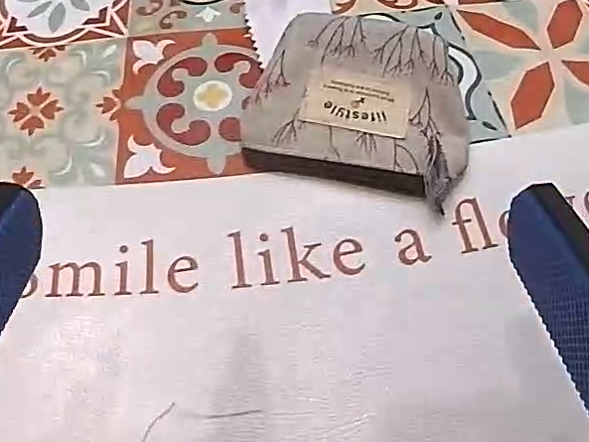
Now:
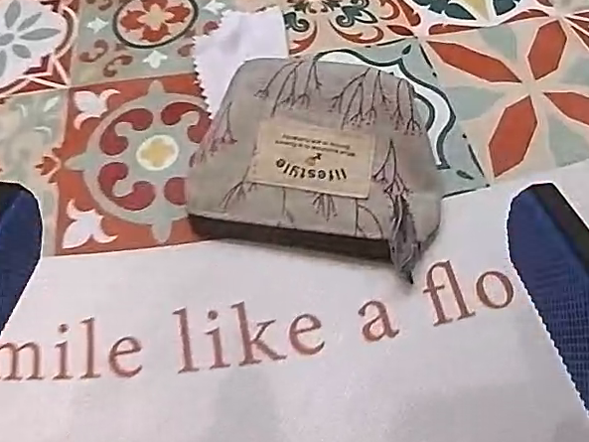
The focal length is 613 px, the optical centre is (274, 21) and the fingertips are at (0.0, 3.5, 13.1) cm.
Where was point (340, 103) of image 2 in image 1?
[382, 55]
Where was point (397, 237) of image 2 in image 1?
[431, 173]
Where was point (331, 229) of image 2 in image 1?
[372, 164]
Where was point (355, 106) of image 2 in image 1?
[395, 58]
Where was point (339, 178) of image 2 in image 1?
[380, 120]
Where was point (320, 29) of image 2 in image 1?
out of view
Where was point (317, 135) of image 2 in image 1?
[361, 82]
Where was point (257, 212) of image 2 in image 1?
[306, 147]
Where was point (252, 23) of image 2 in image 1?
out of view
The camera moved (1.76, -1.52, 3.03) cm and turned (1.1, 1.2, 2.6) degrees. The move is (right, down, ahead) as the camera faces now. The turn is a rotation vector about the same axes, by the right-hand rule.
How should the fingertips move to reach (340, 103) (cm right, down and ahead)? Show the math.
Match in image 1: (382, 55)
Lens distortion: small
Without the rotation = (382, 55) rotated by (-1.1, -1.2, -2.6) degrees = (371, 62)
Disparity in y = 62 - 103 = -41 px
Pixels from centre = 62 - 21 = 41 px
Depth = (focal length · move down - pixels from centre · move ahead) / disparity = (613 · (-1.52) - 41 · 3.03) / (-41) = (-931.76 - 124.23) / (-41) = -1055.99 / (-41) = 25.8 cm
Right of the camera = (x - centre x) · depth / focal length = (340 - 274) · 25.8 / 613 = 2.8 cm
Down from the camera = (y - centre y) · depth / focal length = (103 - 21) · 25.8 / 613 = 3.5 cm
From the fingertips = (right, down, depth) - fingertips = (2.8, 3.5, 25.8) - (0.0, 3.5, 13.1) = (2.8, 0.0, 12.7) cm
Between the fingers? no
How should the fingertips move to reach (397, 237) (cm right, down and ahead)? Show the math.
Match in image 1: (431, 173)
Lens distortion: too large to triangulate
Estimated depth ≈ 21.2 cm
Right of the camera ≈ 4.5 cm
Down from the camera ≈ 7.9 cm
From the fingertips = (right, down, depth) - fingertips = (4.5, 7.9, 21.2) - (0.0, 3.5, 13.1) = (4.5, 4.4, 8.1) cm
Between the fingers? no
